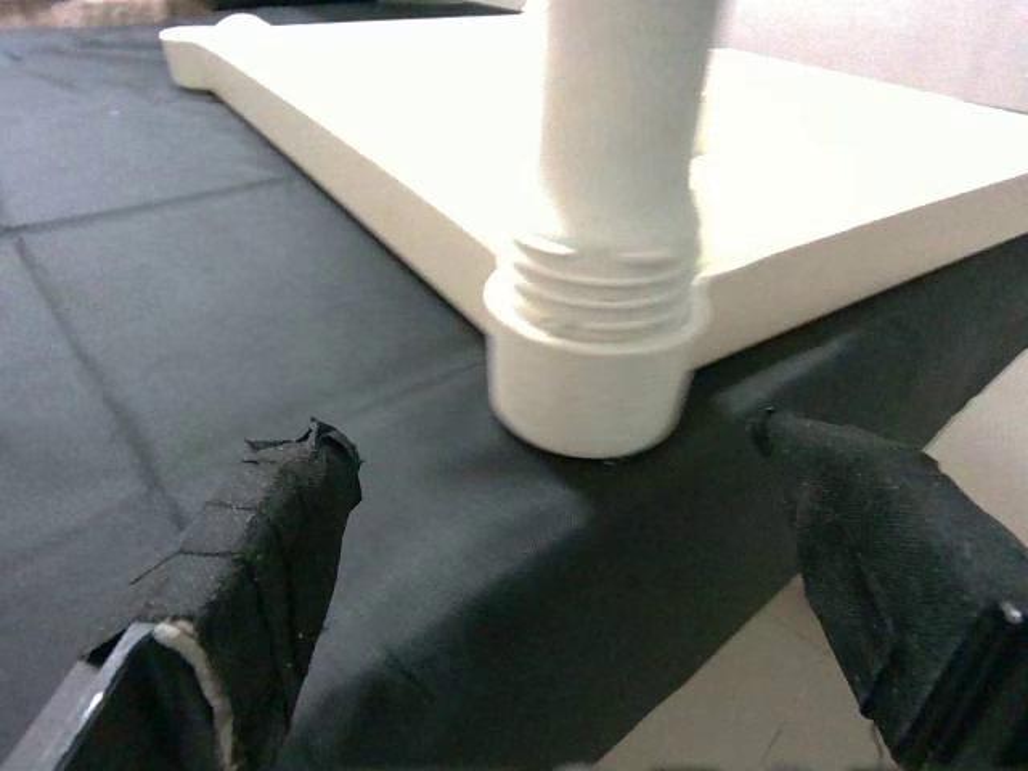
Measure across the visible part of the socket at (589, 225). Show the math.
Real span ≈ 4.2 cm
Edges: (511, 222), (699, 231)
Span in the image = √((699 - 511)² + (231 - 222)²) = 188 px
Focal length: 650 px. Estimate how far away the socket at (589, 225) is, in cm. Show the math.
Depth = focal length × real span / span in the image = 650 × 4.2 / 188 = 14.5 cm
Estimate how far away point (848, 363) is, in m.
0.208
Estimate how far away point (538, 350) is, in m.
0.154
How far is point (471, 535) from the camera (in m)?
0.154
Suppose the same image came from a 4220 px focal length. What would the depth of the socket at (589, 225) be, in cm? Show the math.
Depth = focal length × real span / span in the image = 4220 × 4.2 / 188 = 94.3 cm
